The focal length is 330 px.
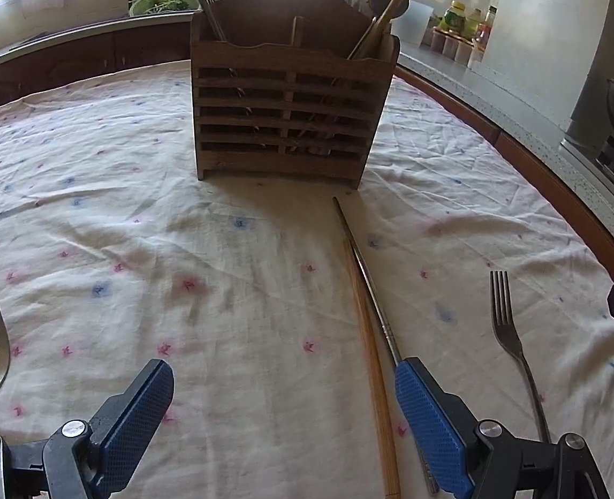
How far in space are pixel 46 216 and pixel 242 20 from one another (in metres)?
0.225

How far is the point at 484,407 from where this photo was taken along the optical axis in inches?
6.33

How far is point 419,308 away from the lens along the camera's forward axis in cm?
20.7

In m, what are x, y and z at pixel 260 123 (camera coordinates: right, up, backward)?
(-0.034, 0.096, -0.239)

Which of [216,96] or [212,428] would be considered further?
[216,96]

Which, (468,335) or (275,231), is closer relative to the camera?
(468,335)

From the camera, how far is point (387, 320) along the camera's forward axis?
0.191 m

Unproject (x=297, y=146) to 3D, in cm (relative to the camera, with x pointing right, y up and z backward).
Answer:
(-0.7, 8.5, -26.5)

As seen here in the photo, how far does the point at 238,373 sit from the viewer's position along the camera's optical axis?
15.5 cm

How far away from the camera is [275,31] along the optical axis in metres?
0.234

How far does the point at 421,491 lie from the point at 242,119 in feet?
0.868

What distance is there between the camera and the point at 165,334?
0.161m

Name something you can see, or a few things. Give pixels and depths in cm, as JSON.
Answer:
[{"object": "metal chopstick", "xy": [377, 312], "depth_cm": 19.6}, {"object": "slatted wooden utensil holder", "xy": [289, 107], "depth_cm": 23.2}, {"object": "wooden chopstick", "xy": [374, 388], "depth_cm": 16.0}, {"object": "cloth-covered table", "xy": [190, 244], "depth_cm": 21.0}]

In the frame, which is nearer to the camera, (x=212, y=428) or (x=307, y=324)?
(x=212, y=428)

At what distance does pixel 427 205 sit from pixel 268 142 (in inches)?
6.08

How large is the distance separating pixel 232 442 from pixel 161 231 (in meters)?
0.148

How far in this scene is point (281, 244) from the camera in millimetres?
224

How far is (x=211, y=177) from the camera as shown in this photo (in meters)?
0.266
